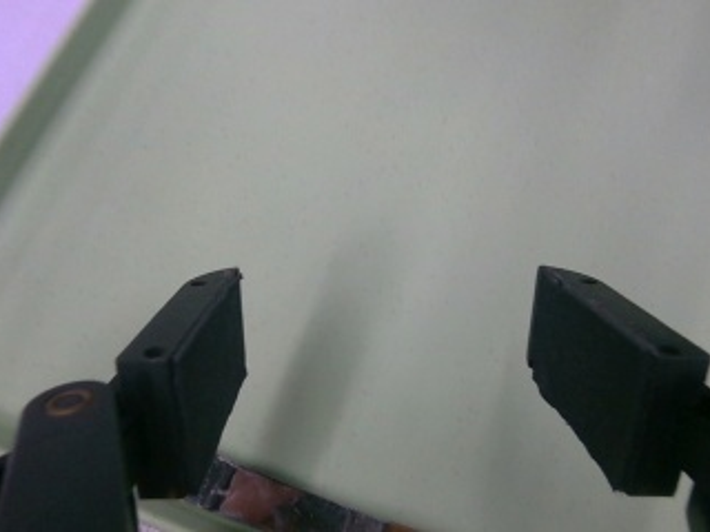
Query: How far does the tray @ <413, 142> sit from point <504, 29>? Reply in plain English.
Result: Measured in 3D, the distance from point <504, 29> to the tray @ <413, 142> is 66 mm.
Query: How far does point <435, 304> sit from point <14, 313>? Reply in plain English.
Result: Measured in 3D, the distance from point <14, 313> to point <435, 304> is 137 mm.
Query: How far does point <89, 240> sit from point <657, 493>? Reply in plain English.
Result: Measured in 3D, the distance from point <657, 493> to point <89, 240> is 166 mm.
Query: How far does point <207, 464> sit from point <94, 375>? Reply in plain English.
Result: Measured in 3D, the distance from point <94, 375> to point <207, 464> is 92 mm.
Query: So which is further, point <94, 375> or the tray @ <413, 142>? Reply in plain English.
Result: Of point <94, 375> and the tray @ <413, 142>, the more remote from the camera is the tray @ <413, 142>.
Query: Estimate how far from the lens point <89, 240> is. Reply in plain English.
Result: From the lens, point <89, 240> is about 159 mm away.
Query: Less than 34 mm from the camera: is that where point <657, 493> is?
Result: no
